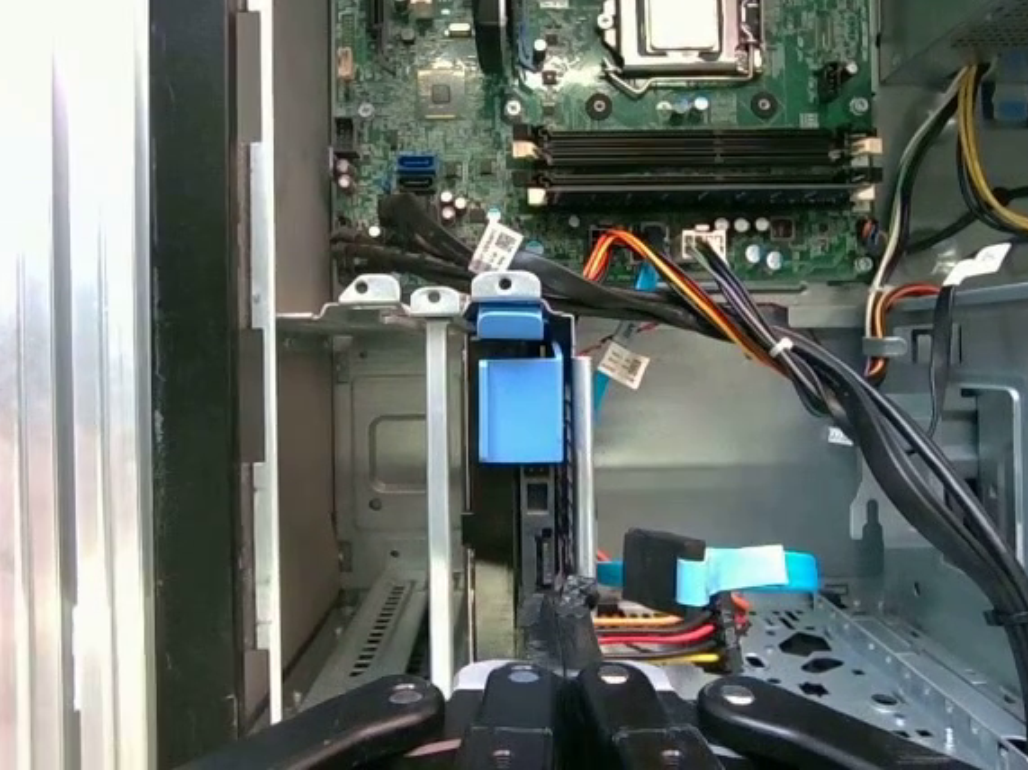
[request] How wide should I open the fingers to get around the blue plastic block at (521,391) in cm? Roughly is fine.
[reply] About 2 cm.
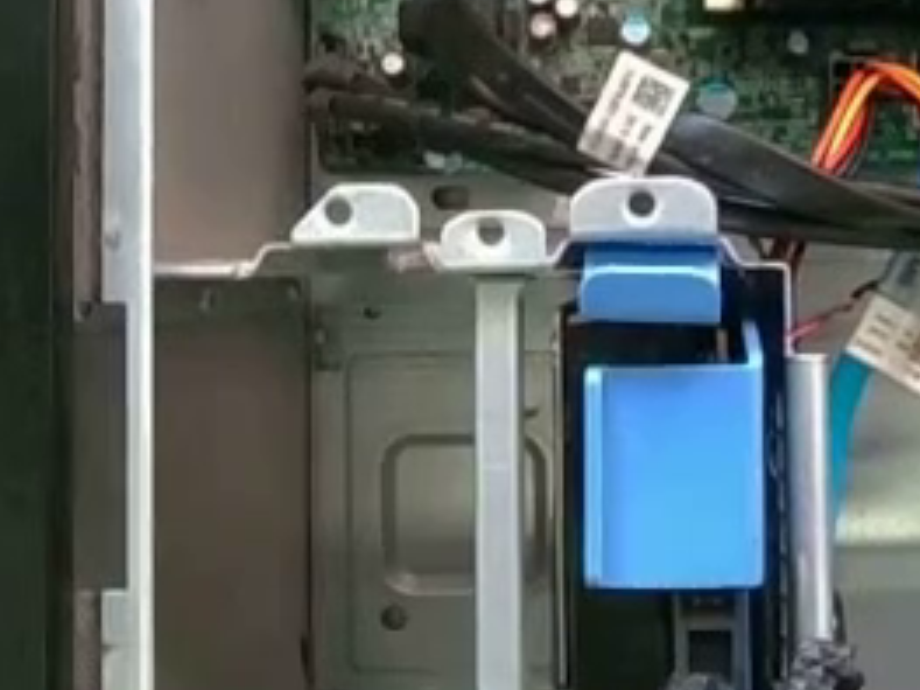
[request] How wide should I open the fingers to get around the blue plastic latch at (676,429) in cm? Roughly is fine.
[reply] About 2 cm.
